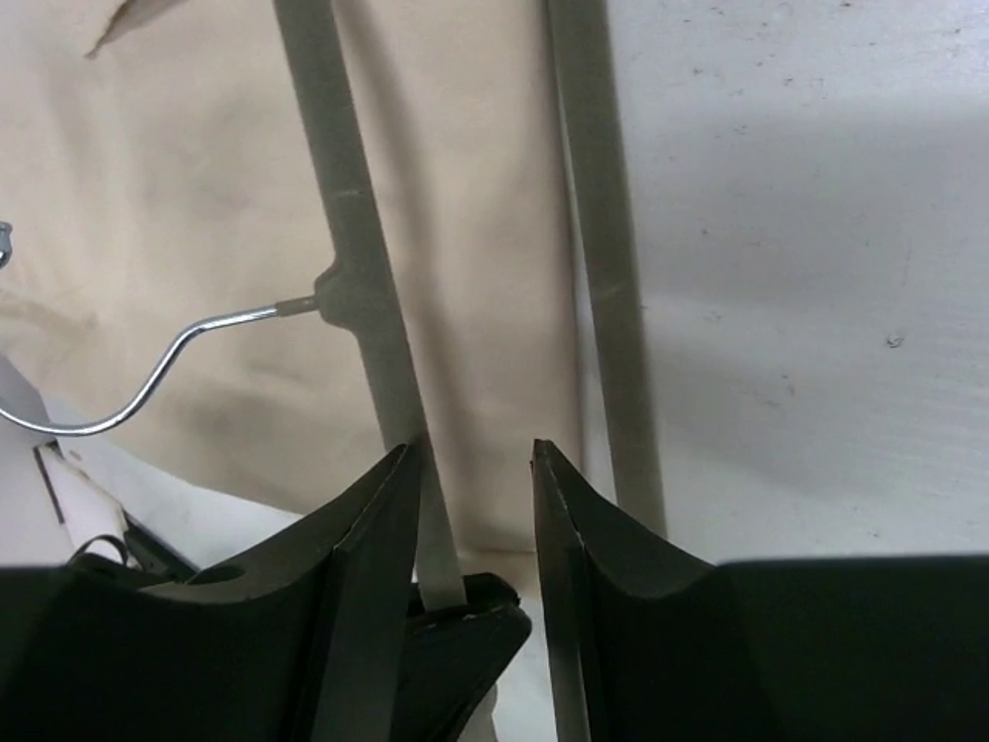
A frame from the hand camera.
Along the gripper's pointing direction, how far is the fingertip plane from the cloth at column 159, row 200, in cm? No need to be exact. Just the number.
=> 12
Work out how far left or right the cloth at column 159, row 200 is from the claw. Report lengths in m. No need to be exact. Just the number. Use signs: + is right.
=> -0.12
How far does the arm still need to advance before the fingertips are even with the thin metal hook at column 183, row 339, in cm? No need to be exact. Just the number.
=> 10
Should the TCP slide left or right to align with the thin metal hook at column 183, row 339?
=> left
